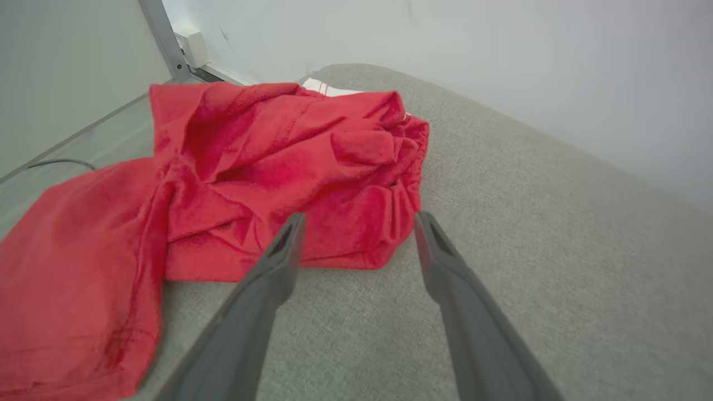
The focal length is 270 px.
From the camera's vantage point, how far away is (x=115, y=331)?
12.2 centimetres

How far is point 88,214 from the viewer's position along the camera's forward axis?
142 mm

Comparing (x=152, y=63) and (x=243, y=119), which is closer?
(x=243, y=119)

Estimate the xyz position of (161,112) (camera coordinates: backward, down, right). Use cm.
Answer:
(-16.5, -6.3, -12.3)

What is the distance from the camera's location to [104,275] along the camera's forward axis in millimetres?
128

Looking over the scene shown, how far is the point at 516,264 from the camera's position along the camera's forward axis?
0.553 feet

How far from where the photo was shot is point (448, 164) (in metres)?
0.220

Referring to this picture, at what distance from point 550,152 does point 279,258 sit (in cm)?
28.3

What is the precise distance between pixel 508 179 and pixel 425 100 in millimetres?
123

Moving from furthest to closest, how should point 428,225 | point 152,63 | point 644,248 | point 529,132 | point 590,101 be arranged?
point 152,63, point 590,101, point 529,132, point 644,248, point 428,225

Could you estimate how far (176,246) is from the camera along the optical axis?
152 mm

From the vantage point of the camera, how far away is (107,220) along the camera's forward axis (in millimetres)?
144

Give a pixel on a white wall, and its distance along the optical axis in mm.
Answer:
(501, 56), 368 mm

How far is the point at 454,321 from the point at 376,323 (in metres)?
0.078

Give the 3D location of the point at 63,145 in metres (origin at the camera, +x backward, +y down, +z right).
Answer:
(-0.565, -0.150, -0.656)

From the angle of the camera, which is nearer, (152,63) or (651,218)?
(651,218)

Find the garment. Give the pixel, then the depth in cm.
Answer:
[267,155], 16.0 cm

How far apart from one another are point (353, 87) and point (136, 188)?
220 mm

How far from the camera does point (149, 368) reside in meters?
0.125
